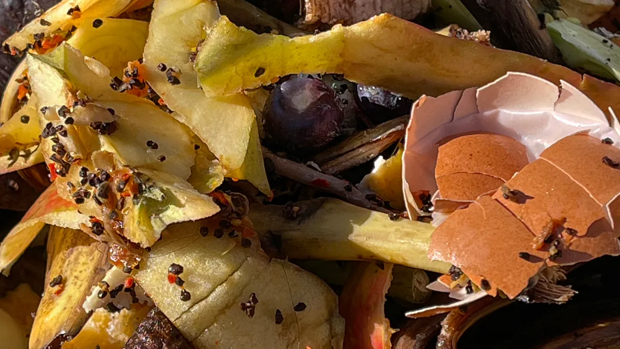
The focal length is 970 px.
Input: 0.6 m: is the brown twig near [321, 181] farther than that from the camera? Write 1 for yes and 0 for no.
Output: 0
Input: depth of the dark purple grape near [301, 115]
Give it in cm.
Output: Depth: 25.5 cm.
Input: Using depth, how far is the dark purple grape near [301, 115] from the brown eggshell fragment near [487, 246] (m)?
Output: About 0.064 m, straight-line.
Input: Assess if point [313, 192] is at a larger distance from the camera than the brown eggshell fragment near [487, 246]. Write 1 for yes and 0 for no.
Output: 1
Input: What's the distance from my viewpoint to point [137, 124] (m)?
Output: Somewhere near 0.242 m.
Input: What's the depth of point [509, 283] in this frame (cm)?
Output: About 21.7 cm.
